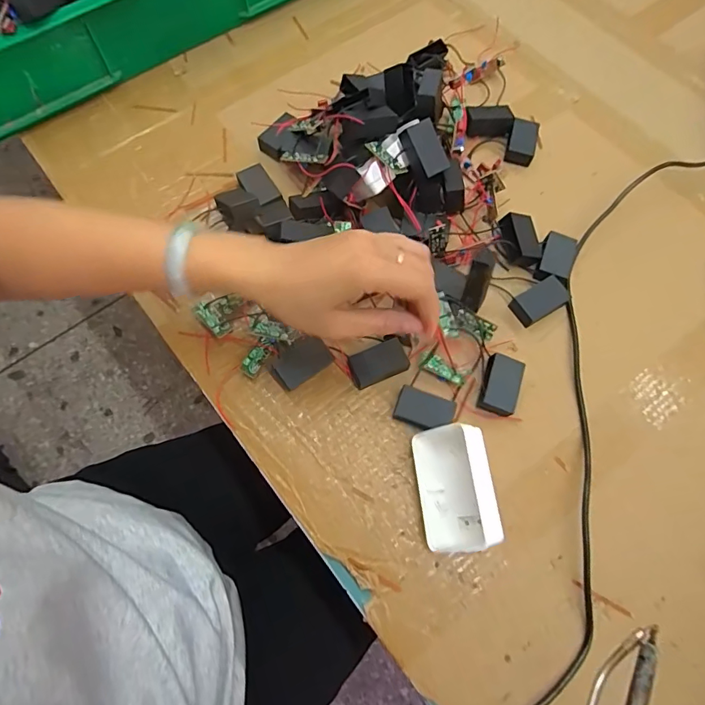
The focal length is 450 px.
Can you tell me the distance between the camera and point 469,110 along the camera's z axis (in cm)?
50.4

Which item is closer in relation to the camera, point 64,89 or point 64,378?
point 64,89

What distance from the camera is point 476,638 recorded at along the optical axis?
341mm

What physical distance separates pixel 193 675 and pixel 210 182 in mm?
452

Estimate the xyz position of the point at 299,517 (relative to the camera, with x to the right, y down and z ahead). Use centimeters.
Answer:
(-4.3, 13.4, 36.8)

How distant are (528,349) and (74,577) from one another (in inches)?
15.07

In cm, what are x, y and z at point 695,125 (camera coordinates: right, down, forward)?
(40.2, -26.6, 52.9)

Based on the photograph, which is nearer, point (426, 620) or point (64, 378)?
point (426, 620)

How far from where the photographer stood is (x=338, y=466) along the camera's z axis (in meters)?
0.38

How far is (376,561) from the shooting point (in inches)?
14.01

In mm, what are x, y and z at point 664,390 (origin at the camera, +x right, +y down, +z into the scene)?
(283, 34, 410)

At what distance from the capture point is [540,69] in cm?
55.5

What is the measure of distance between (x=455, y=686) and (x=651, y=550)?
189mm

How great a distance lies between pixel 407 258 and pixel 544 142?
1.057 ft

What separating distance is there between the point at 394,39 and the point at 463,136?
0.18 m

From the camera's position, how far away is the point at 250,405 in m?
0.39

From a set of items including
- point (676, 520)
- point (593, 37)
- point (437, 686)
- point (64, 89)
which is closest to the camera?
point (437, 686)

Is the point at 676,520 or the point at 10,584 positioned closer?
the point at 10,584

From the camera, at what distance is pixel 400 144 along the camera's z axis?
431mm

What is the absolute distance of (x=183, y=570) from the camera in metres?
0.41

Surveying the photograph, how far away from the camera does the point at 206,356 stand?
1.355ft

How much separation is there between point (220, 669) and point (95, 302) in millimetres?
1117

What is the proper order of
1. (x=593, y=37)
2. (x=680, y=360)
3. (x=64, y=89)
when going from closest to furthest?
1. (x=680, y=360)
2. (x=64, y=89)
3. (x=593, y=37)
